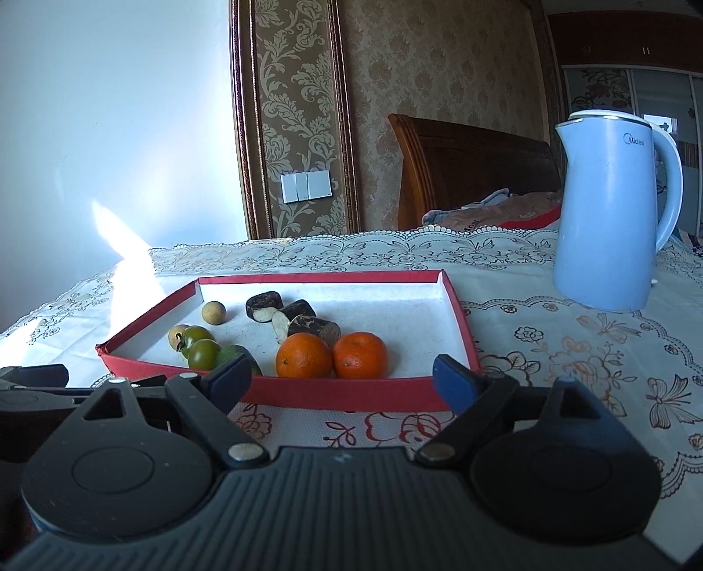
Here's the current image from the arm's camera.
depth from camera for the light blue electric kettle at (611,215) 26.7 cm
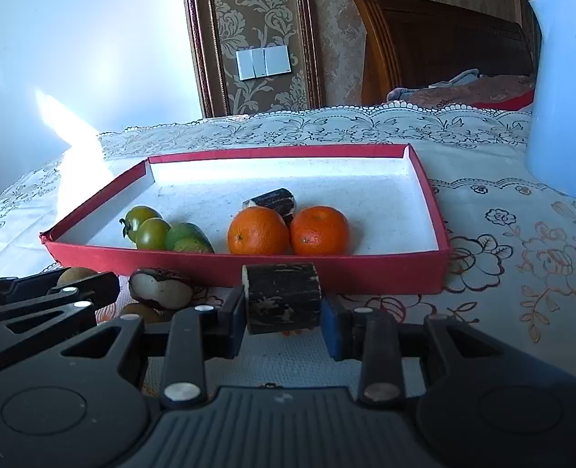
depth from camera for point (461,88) 111.7 cm
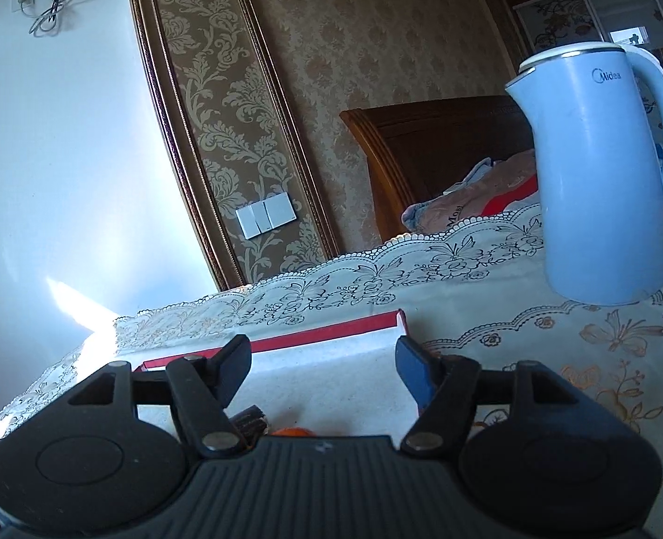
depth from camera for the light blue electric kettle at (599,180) 22.0 cm
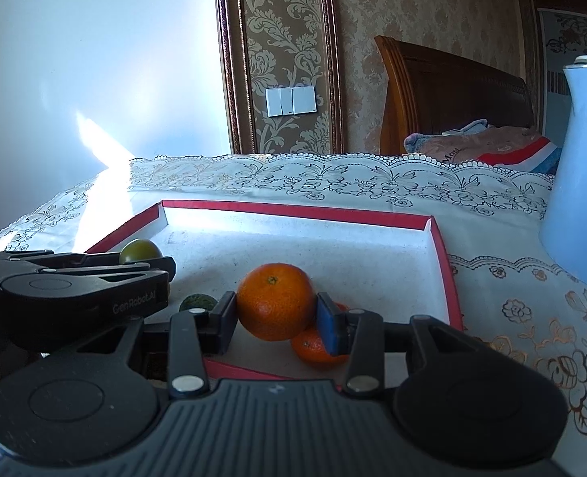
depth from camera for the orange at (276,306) 12.6 cm
